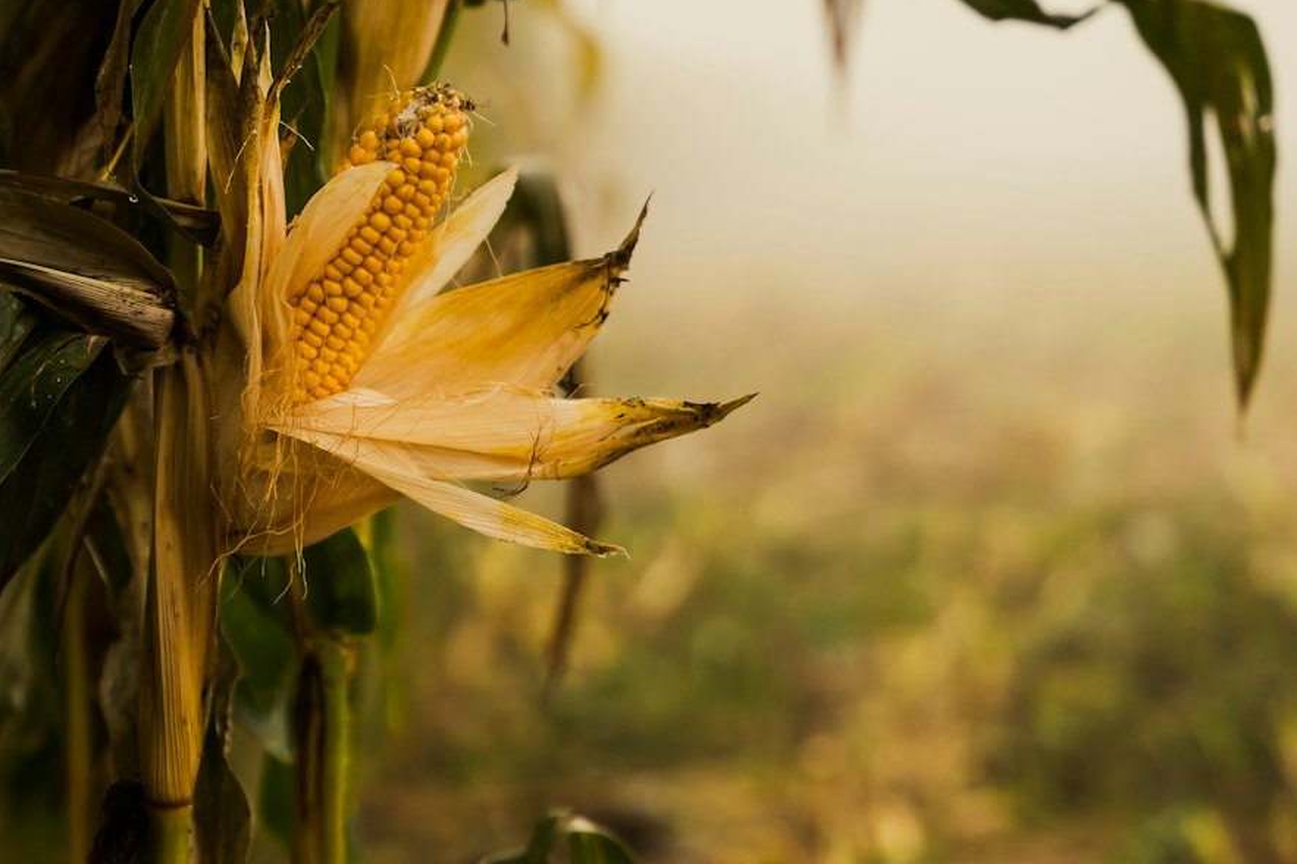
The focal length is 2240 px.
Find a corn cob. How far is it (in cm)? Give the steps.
Pixel: (378, 237)
Edges: (306, 401), (447, 84)
Size in the image = √((447 − 306)² + (401 − 84)²) = 347 px
Real size ≈ 14.3 cm
Depth = focal length × real size ÷ size in the image = 2240 × 14.3 ÷ 347 = 92.3 cm
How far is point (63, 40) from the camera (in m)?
1.024
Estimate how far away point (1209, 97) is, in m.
1.149
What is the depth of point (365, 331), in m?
0.941
